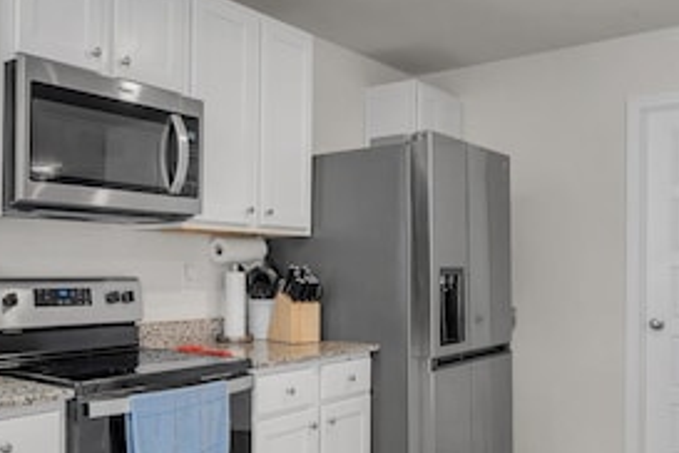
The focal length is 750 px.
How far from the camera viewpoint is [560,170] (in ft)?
15.0

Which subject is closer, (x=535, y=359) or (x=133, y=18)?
(x=133, y=18)

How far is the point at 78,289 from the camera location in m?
2.61

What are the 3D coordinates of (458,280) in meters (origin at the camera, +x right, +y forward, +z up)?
(0.50, 3.51, -0.25)

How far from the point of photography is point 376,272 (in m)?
3.35

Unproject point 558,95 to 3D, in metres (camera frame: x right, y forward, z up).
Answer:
(1.18, 4.60, 0.72)

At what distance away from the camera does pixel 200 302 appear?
3351 millimetres

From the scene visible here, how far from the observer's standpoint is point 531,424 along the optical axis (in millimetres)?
4564

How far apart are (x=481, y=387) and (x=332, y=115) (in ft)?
5.48

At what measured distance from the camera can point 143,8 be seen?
263 cm

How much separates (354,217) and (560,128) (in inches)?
67.1

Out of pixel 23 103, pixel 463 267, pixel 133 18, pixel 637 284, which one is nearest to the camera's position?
pixel 23 103

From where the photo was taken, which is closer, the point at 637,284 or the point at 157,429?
the point at 157,429

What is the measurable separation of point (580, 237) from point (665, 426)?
109cm

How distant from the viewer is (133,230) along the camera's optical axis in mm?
2978

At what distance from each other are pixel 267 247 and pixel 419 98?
133 cm

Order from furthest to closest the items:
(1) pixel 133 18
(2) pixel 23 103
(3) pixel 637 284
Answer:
(3) pixel 637 284 > (1) pixel 133 18 > (2) pixel 23 103

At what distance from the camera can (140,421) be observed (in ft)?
6.83

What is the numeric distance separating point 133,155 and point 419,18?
6.53ft

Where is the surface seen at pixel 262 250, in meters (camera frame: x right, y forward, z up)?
(-0.40, 3.73, -0.12)

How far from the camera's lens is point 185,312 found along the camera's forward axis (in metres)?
3.26

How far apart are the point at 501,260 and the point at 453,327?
1.92ft

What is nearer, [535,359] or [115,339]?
[115,339]
